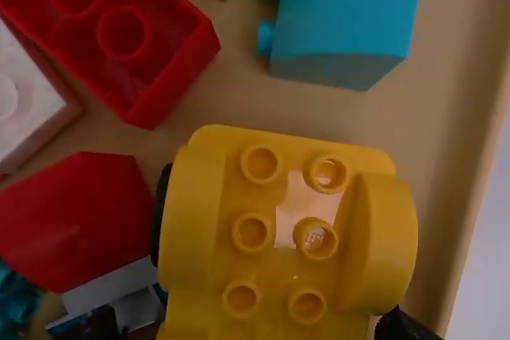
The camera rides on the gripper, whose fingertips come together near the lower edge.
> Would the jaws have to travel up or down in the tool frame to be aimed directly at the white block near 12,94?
up
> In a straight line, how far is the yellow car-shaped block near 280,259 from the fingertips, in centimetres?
about 3 cm
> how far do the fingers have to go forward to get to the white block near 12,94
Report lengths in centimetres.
about 3 cm
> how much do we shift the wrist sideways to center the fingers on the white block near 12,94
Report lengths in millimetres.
64 mm left
